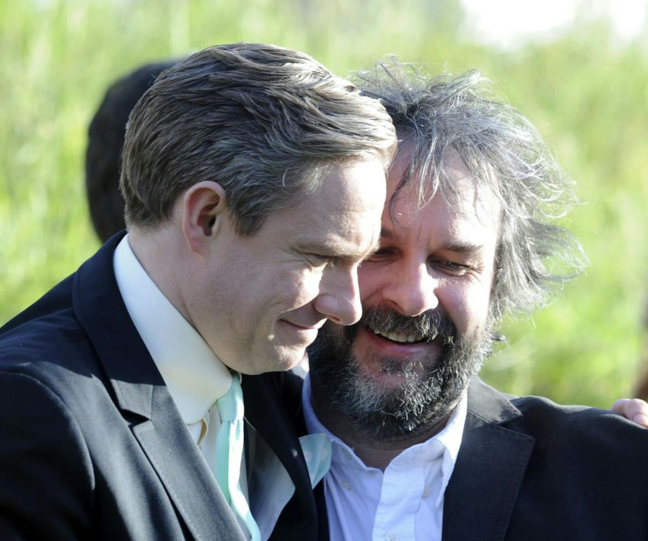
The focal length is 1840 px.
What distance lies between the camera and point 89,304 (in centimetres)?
399

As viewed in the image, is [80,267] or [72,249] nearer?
[80,267]

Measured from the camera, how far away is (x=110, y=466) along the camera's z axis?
359 centimetres

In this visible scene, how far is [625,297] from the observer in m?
15.3

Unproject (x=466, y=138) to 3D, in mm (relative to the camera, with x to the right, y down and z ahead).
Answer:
(414, -384, 5363)

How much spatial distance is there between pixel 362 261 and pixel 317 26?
12.8m

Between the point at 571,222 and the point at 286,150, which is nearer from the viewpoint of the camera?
the point at 286,150

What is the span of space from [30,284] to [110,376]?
5786 mm

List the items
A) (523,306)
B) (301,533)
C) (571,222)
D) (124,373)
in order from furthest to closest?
(571,222) > (523,306) > (301,533) > (124,373)

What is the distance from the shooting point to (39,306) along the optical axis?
414 cm

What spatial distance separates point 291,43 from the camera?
14883 millimetres

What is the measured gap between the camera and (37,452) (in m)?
3.40

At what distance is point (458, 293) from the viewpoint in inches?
203

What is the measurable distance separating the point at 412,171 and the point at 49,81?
6059 millimetres

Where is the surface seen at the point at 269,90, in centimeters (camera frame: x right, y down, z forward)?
(-12, -39, 399)

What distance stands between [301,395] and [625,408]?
0.98 m

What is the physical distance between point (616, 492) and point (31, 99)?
6.42m

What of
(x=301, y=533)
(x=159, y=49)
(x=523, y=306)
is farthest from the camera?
(x=159, y=49)

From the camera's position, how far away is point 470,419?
5363 millimetres

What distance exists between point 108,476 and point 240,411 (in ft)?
2.58

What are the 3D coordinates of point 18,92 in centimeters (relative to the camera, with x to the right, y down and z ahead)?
(-174, -101, 1049)

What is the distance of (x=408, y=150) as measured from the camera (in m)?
5.19

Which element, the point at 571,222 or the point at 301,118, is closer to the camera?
the point at 301,118
